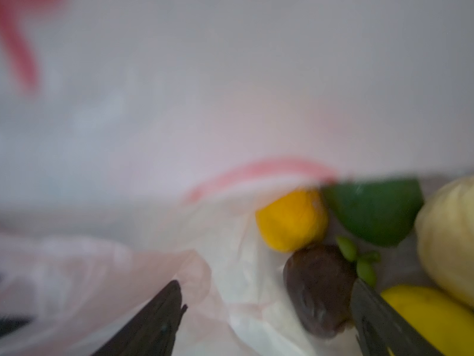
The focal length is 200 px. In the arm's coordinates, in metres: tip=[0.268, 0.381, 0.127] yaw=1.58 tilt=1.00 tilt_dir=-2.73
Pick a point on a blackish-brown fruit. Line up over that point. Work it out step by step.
Blackish-brown fruit: pixel (319, 293)
Spot straight below the gripper: (307, 283)
Error right in the picture ≈ 0.008 m
Error up in the picture ≈ -0.005 m
Picture right, in the arm's axes = (cos(yaw), sin(yaw)) = (cos(1.58), sin(1.58)) = (-0.009, 1.000)
Picture up, in the arm's axes = (-sin(yaw), cos(yaw)) = (-1.000, -0.009)
Move = error right × picture right + error up × picture up = 0.008 × (-0.009, 1.000) + (-0.005) × (-1.000, -0.009) = (0.005, 0.008) m
New position = tip + move = (0.268, 0.381) + (0.005, 0.008) = (0.273, 0.389) m
Length of the move = √(0.005² + 0.008²) = 0.009 m
Lined up to begin with (within 0.02 m)? 0.009 < 0.02, so yes
